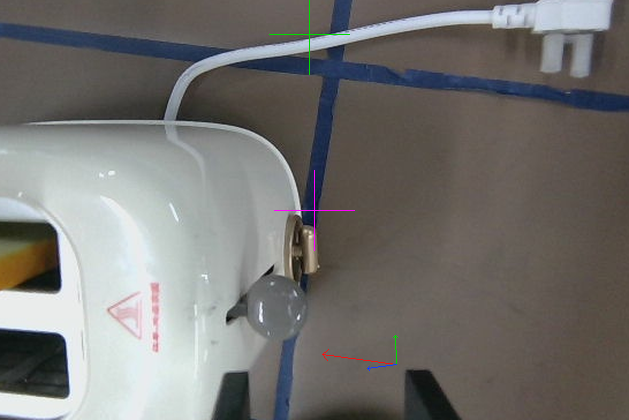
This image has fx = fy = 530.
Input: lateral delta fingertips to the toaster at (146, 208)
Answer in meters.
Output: 0.059 m left
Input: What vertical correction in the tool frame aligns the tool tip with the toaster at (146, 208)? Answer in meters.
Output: 0.057 m up
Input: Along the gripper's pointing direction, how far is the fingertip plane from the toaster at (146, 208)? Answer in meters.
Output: 0.023 m
